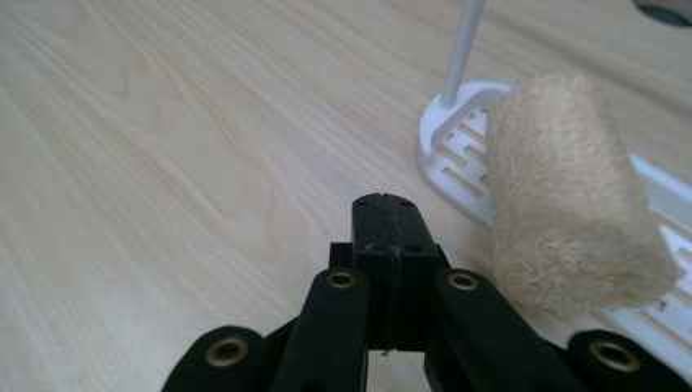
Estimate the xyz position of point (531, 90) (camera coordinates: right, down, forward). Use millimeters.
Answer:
(71, -40, 135)

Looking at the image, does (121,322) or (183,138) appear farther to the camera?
(183,138)

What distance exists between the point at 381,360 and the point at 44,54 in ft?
0.930

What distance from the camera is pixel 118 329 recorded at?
0.148 m

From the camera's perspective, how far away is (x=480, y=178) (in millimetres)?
170

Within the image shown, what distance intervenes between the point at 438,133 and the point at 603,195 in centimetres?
7.5

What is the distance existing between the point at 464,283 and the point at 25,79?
0.951 feet

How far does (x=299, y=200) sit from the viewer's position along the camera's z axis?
0.565ft

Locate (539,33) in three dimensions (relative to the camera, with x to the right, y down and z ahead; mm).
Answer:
(121, -101, 219)

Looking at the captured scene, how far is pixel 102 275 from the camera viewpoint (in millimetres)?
160

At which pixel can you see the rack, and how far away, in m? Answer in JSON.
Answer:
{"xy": [456, 154], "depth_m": 0.177}

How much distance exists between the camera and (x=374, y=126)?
7.51 inches

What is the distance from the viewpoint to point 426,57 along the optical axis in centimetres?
21.4

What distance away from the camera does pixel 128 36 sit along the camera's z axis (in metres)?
0.239

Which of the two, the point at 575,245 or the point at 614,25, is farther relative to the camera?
the point at 614,25

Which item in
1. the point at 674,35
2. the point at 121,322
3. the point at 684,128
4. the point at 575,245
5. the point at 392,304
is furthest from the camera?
the point at 674,35

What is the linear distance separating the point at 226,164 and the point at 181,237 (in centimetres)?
4.3

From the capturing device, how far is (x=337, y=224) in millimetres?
165
